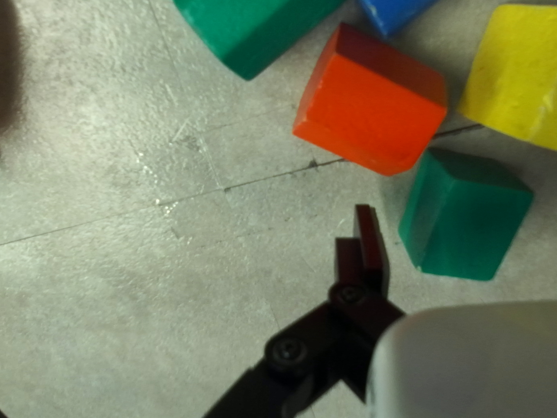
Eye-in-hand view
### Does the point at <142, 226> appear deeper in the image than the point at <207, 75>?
yes

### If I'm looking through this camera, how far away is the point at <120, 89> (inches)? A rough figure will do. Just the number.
6

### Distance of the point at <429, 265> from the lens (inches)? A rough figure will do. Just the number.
6

